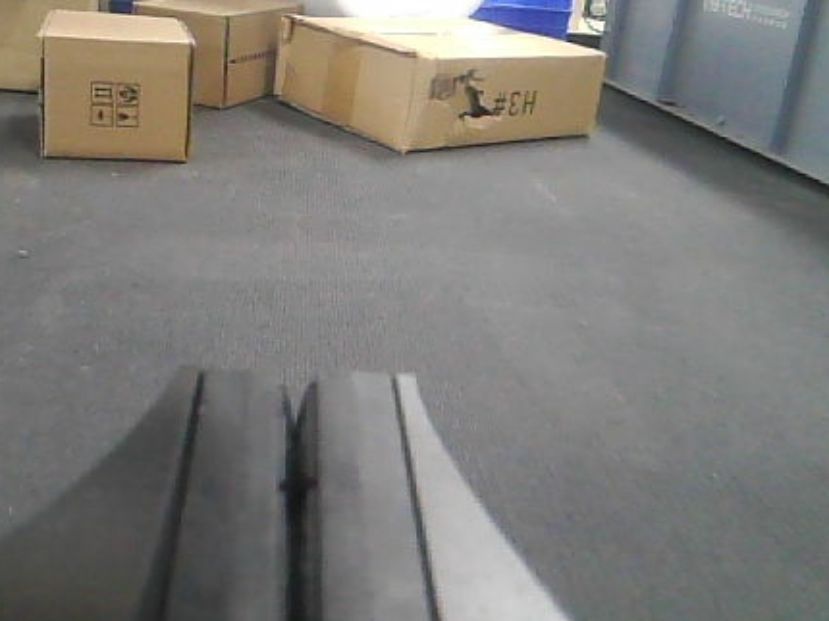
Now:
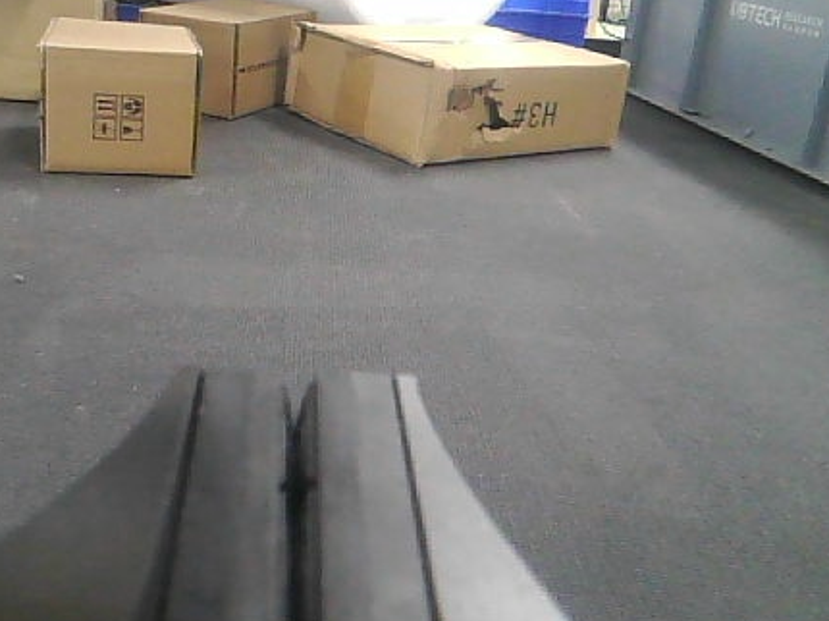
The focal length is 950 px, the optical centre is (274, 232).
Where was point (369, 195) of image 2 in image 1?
[355, 179]
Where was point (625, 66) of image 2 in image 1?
[602, 57]
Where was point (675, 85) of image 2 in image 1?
[651, 76]
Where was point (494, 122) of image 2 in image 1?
[475, 110]
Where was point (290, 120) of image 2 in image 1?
[279, 109]
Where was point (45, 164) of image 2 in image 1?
[44, 150]
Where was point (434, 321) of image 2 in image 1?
[415, 292]
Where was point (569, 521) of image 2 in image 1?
[534, 464]
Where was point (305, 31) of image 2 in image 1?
[293, 23]
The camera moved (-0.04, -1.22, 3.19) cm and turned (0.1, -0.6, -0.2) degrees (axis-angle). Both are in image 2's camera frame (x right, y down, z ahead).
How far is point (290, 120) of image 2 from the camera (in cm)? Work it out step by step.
Match in image 1: (279, 109)
Lens distortion: small
With the camera's turn undone = (279, 109) rotated by (-0.1, 0.6, 0.2) degrees = (289, 111)
Disparity in y = 111 - 120 = -9 px, too small to triangulate
Estimated depth ≈ 94.5 cm
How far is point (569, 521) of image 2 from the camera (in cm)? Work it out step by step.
Match in image 1: (534, 464)
Lens distortion: small
With the camera's turn undone = (534, 464) rotated by (-0.1, 0.6, 0.2) degrees = (544, 467)
Disparity in y = 467 - 521 = -54 px
Pixels from centre = 467 - 232 = 235 px
Depth = (focal length × move down - pixels from centre × move ahead) / disparity = (950 × (-1.22) - 235 × 3.19) / (-54) = (-1159 - 749.65) / (-54) = -1908.65 / (-54) = 35.3 cm
